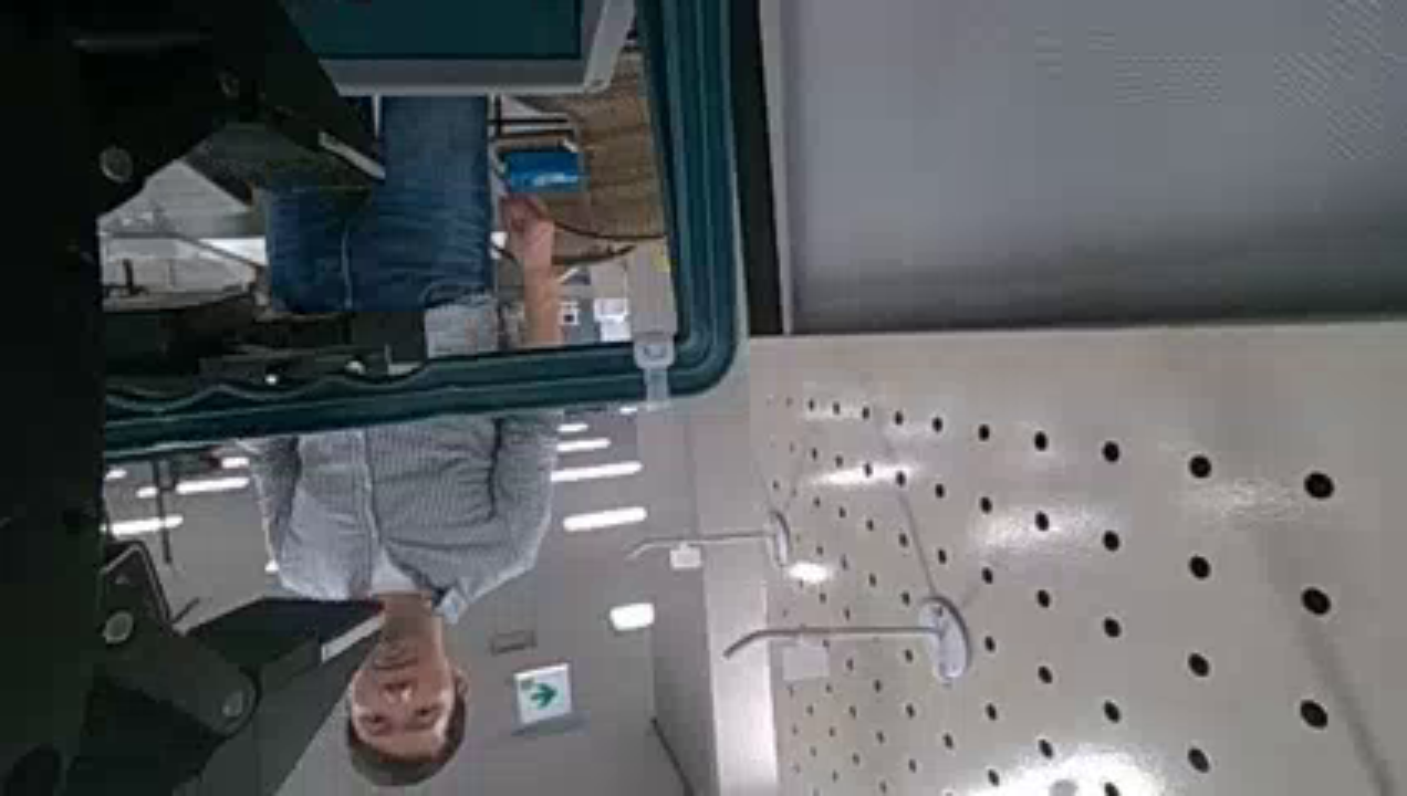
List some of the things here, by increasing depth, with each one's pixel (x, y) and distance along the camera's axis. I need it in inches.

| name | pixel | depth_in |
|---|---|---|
| white perforated metal panel | [1173, 562] | 8.2 |
| white metal pegboard hook | [940, 625] | 12.4 |
| white metal pegboard hook | [774, 532] | 19.0 |
| blue box | [525, 170] | 77.5 |
| green exit sign | [545, 694] | 122.8 |

